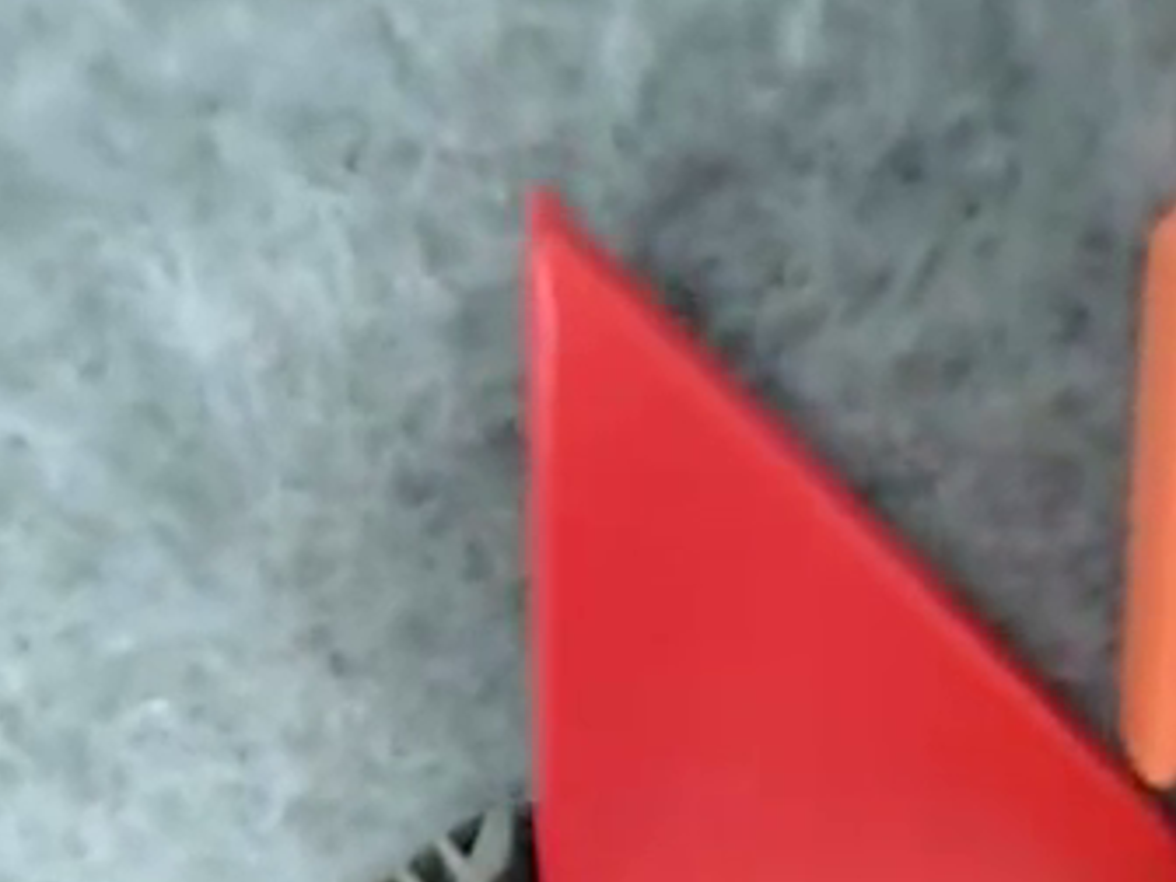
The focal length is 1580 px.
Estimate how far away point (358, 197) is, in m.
0.100
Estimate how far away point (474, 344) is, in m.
0.104
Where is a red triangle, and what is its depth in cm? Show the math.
Position in the image: (845, 862)
Edge pixels: (541, 791), (1125, 774)
Span in pixels = sqrt((1125 - 541)**2 + (791 - 774)**2) = 584 px
Actual span ~ 4.4 cm
Depth = focal length * actual span / span in pixels = 1580 * 4.4 / 584 = 11.9 cm
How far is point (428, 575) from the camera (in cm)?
11.2
